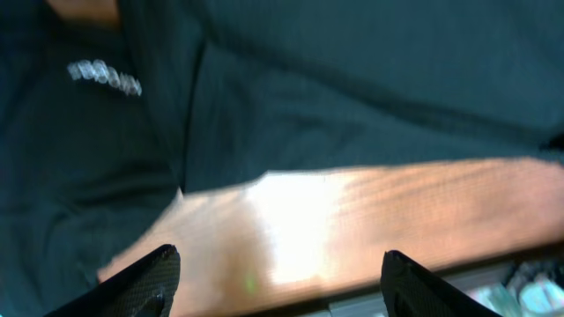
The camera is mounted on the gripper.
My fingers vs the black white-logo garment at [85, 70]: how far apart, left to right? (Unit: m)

left: 0.119

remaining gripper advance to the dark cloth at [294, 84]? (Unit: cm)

15.2

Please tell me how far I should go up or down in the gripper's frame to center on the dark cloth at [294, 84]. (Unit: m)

up: 0.026

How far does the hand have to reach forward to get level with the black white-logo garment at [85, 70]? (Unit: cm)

10.6

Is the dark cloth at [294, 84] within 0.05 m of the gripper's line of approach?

yes

